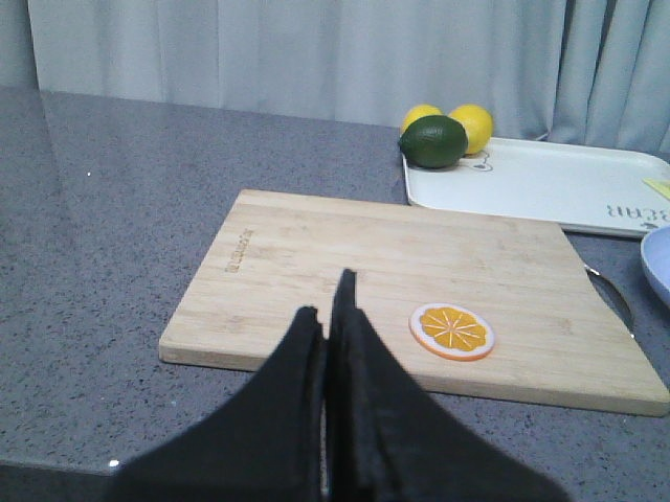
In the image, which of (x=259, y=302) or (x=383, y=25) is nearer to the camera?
(x=259, y=302)

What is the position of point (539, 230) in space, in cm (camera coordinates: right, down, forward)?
(20.5, 0.3, 51.9)

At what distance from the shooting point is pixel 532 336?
0.373 metres

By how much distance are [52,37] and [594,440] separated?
2.882 ft

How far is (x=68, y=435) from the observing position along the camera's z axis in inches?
11.31

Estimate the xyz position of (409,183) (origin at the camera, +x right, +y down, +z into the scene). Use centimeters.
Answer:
(9.2, -5.5, 63.5)

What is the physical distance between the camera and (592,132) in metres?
0.822

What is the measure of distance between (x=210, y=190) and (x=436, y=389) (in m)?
0.350

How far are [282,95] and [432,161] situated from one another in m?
0.298

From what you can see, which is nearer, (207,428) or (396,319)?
(207,428)

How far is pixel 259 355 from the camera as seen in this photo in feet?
1.093

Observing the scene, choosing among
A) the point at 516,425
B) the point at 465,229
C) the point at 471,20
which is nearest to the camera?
the point at 516,425

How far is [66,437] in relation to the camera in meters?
0.286

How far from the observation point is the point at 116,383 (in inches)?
12.69

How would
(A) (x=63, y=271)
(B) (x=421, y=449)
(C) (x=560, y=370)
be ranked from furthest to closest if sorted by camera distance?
(A) (x=63, y=271), (C) (x=560, y=370), (B) (x=421, y=449)

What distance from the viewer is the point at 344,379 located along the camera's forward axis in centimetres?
9.7

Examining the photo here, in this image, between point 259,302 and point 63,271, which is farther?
point 63,271

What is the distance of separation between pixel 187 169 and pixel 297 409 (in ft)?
1.906

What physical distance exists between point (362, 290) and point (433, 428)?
0.333 meters

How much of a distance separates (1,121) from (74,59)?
17.0 cm

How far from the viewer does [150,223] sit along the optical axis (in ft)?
1.641

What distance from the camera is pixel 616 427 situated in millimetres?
326

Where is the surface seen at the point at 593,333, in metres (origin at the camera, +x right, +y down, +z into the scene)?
(0.189, 0.078, 0.381)
